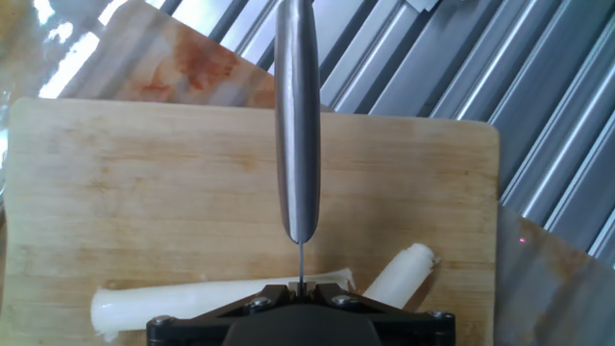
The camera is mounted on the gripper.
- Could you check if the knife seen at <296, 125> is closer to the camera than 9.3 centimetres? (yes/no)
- no
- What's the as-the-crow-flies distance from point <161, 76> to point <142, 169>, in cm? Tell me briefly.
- roughly 7.1 centimetres
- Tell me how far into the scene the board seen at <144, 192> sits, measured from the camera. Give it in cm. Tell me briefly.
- The camera is 29.1 centimetres from the board seen at <144, 192>.
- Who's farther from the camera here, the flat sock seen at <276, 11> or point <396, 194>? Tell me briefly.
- I can't find the flat sock in this picture.
